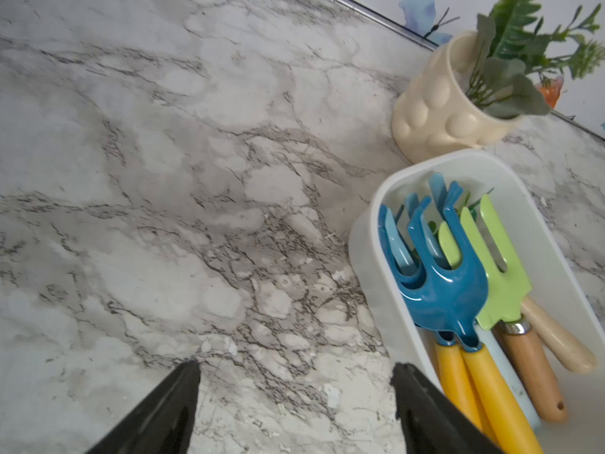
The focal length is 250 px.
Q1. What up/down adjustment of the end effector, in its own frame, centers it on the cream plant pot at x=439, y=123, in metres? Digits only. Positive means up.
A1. 0.066

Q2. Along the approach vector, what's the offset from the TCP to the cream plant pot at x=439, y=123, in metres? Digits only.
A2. 0.183

